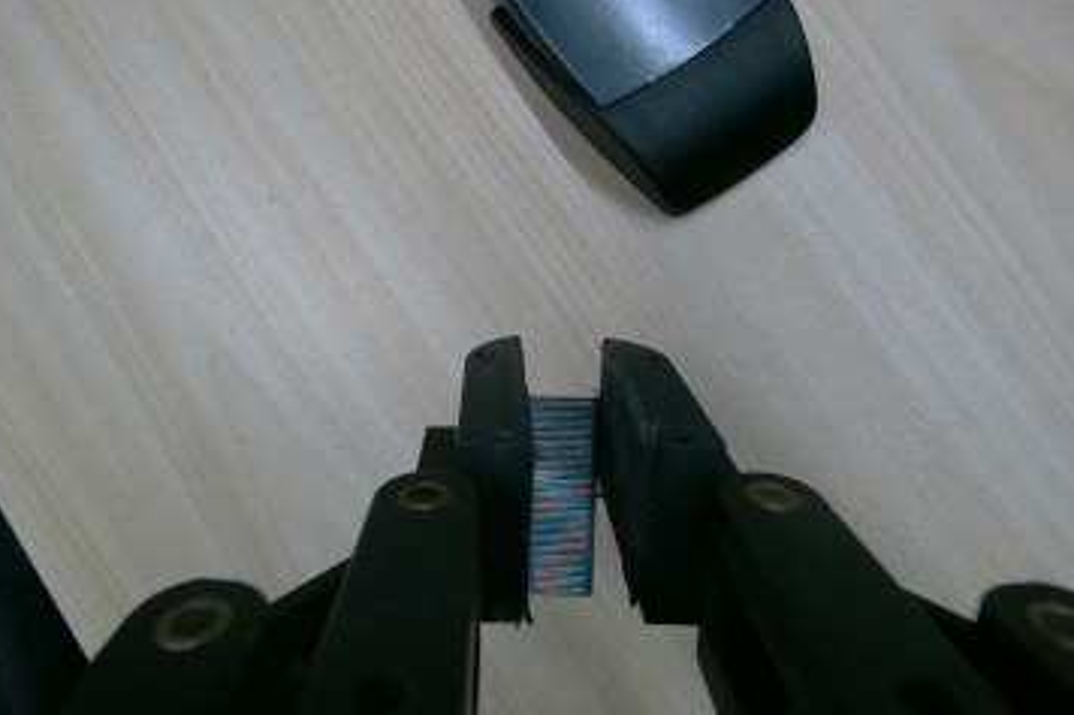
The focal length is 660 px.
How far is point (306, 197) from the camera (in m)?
0.154
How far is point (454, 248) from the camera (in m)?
0.151
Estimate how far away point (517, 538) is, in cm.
7.6
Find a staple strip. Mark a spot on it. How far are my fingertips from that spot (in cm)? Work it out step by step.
Where the fingertips would meet: pixel (557, 390), depth ~ 11.2 cm
Staple strip: pixel (562, 490), depth ~ 9.5 cm
Forward = object depth - fingertip depth = 9.5 - 11.2 = -1.7 cm
Right of the fingertips ~ -0.1 cm
Down from the fingertips ~ 1.3 cm
Straight-line distance = sqrt(forward**2 + right**2 + down**2) = sqrt((-1.7)**2 + (-0.1)**2 + 1.3**2) = 2.1 cm
